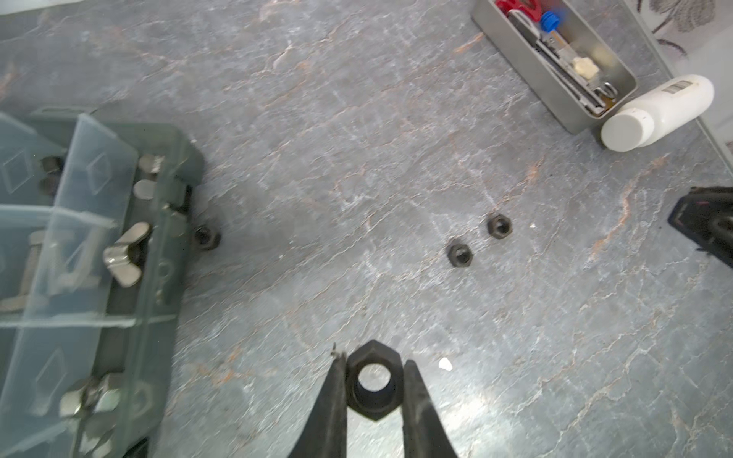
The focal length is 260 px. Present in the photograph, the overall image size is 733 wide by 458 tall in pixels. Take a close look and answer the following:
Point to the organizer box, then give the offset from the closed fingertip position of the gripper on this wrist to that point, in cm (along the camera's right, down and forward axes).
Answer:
[159,324], offset (-16.7, 2.1, 10.4)

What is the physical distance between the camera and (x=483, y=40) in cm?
32.5

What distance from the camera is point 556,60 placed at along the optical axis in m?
0.300

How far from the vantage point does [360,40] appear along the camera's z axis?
12.15 inches

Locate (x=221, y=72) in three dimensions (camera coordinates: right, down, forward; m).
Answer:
(-0.169, -0.159, 0.282)

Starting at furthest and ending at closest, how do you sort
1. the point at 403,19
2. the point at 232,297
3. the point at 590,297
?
the point at 403,19
the point at 590,297
the point at 232,297

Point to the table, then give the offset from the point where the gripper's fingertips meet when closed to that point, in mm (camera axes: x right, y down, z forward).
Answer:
(396, 118), offset (25, -164, 195)

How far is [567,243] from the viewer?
275 mm

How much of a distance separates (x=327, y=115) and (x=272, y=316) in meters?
0.201

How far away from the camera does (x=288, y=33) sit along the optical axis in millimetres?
302

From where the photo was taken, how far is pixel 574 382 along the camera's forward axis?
0.803 ft

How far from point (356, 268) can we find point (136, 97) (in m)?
0.285

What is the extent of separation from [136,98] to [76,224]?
14.5cm

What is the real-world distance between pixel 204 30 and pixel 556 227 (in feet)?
1.464

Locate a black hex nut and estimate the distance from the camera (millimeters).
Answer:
(372, 405), 90 millimeters

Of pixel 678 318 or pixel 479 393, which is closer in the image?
pixel 479 393

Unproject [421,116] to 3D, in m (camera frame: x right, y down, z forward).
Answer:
(0.053, -0.118, 0.293)

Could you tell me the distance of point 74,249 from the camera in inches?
7.58

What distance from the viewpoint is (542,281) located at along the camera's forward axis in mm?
264

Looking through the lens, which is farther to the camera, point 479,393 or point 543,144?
point 543,144
